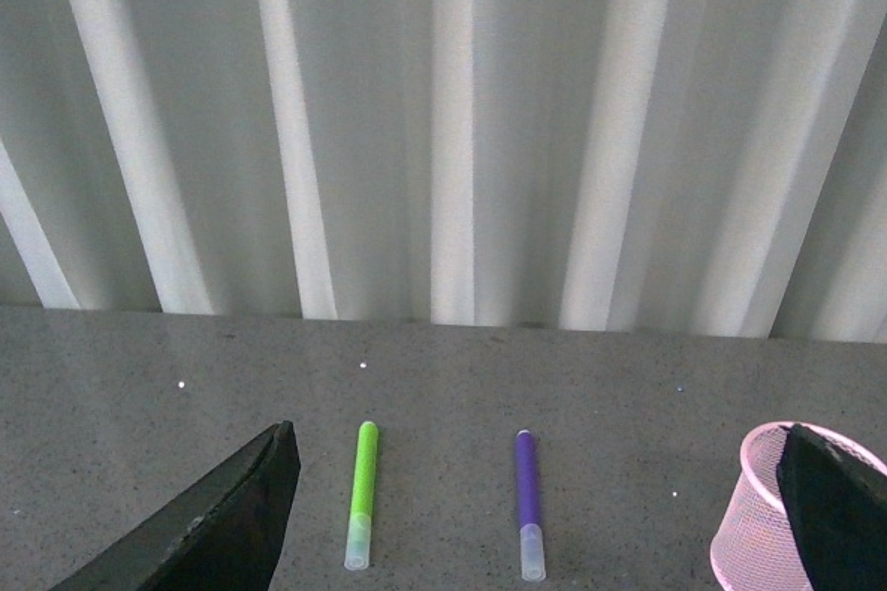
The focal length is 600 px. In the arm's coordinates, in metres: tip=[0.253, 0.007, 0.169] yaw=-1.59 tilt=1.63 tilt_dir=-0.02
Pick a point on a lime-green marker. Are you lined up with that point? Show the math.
Lime-green marker: at (364, 482)
Going straight down, the gripper lands: below the picture
Gap right in the picture ≈ -0.087 m
Gap up in the picture ≈ 0.267 m
Picture right, in the arm's axes = (cos(yaw), sin(yaw)) = (cos(-1.59), sin(-1.59)) = (-0.019, -1.000)
Picture up, in the arm's axes = (-sin(yaw), cos(yaw)) = (1.000, -0.019)
Move = gap right · picture right + gap up · picture up = -0.087 · (-0.019, -1.000) + 0.267 · (1.000, -0.019) = (0.269, 0.082) m
Target = tip + move = (0.253, 0.007) + (0.269, 0.082) = (0.522, 0.089) m
Length of the move = √(0.269² + 0.082²) = 0.281 m
Lined up (within 0.02 m)? 0.281 ≥ 0.02, so no
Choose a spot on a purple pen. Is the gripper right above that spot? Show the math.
Purple pen: at (527, 472)
Going straight down, the gripper lands: below the picture
Gap right in the picture ≈ 0.038 m
Gap up in the picture ≈ 0.284 m
Picture right, in the arm's axes = (cos(yaw), sin(yaw)) = (cos(-1.59), sin(-1.59)) = (-0.019, -1.000)
Picture up, in the arm's axes = (-sin(yaw), cos(yaw)) = (1.000, -0.019)
Move = gap right · picture right + gap up · picture up = 0.038 · (-0.019, -1.000) + 0.284 · (1.000, -0.019) = (0.283, -0.043) m
Target = tip + move = (0.253, 0.007) + (0.283, -0.043) = (0.536, -0.036) m
Length of the move = √(0.283² + (-0.043)²) = 0.286 m
Lined up (within 0.02 m)? 0.286 ≥ 0.02, so no
